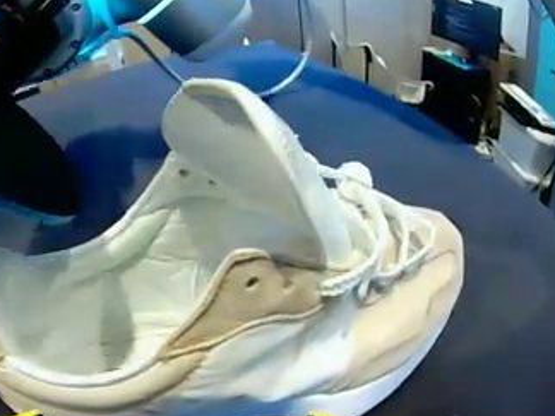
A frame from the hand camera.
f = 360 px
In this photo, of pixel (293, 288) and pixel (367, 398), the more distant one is pixel (367, 398).
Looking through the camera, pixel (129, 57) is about 79 inches away.
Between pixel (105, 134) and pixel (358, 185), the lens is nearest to pixel (358, 185).
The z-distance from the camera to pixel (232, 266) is 4 inches.
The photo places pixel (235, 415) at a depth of 6 inches.
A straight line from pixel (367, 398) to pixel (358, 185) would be 4 inches long.
